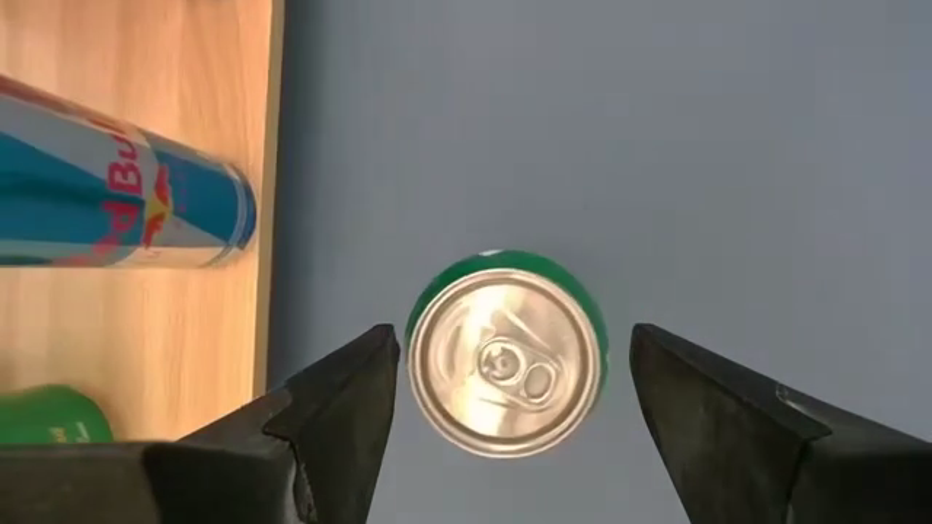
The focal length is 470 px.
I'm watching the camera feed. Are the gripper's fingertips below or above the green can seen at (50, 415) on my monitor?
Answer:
In the image, the gripper's fingertips are above the green can seen at (50, 415).
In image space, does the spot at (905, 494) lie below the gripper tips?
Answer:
Yes.
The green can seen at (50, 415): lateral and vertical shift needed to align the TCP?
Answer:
Roughly 7.3 in to the left and 2.7 in down.
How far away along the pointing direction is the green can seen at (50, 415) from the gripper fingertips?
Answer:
It's 2.6 in.
